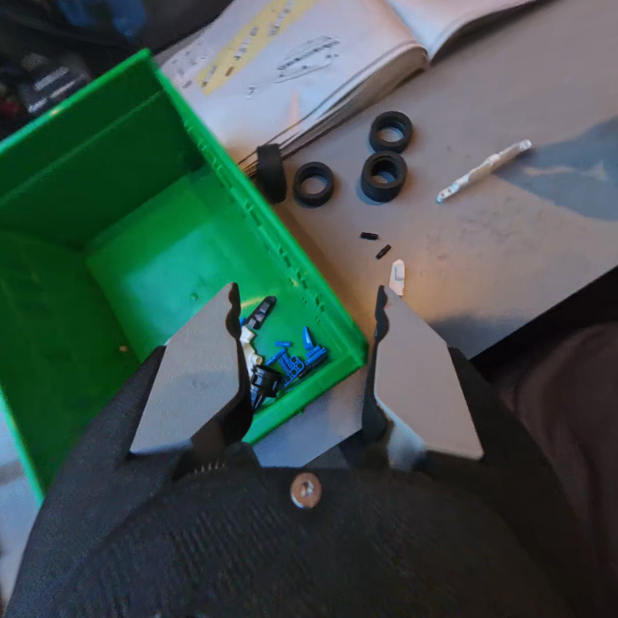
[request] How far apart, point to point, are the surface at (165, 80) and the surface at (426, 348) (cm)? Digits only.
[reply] 25.9
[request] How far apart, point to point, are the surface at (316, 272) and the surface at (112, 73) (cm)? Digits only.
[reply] 22.0
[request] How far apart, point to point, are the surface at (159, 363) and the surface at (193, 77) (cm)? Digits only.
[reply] 37.7
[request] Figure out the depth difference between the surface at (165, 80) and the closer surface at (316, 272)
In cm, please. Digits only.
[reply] 4.1
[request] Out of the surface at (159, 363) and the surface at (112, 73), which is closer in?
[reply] surface at (159, 363)
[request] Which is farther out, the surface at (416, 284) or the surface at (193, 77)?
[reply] surface at (193, 77)
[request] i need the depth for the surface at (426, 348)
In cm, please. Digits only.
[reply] 8.9
